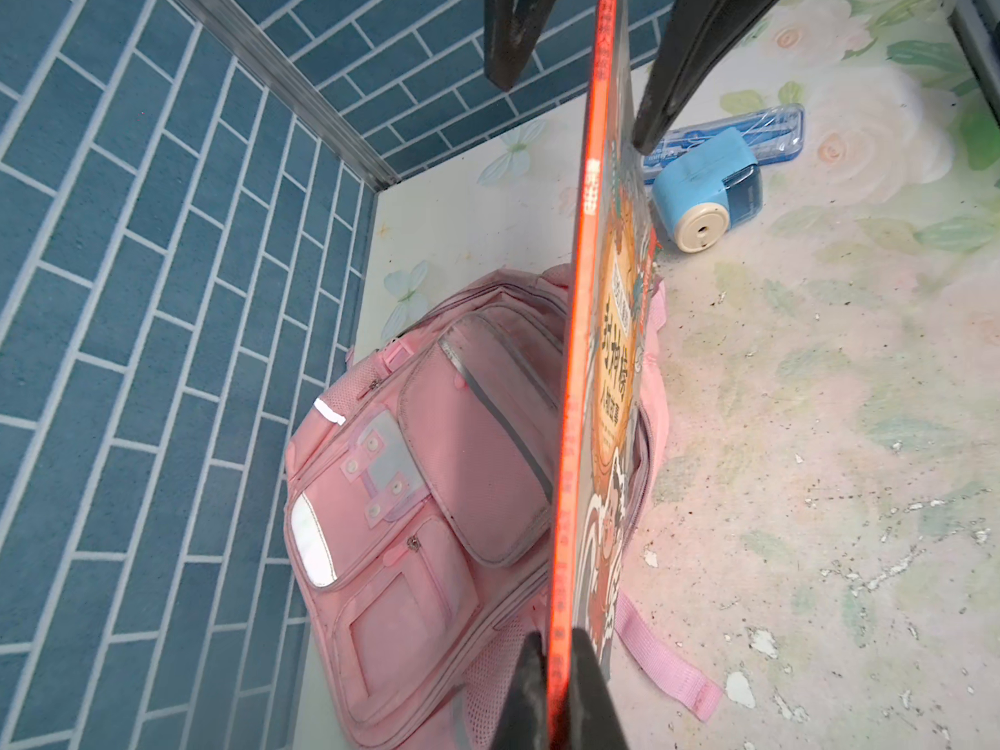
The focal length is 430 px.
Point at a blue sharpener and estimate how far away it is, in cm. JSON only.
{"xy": [706, 191], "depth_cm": 37.9}
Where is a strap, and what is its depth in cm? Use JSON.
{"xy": [684, 683], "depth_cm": 32.5}
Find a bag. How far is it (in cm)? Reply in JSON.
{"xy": [422, 452], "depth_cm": 43.7}
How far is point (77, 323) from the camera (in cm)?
38.0
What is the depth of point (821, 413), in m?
0.340
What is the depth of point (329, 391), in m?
0.509
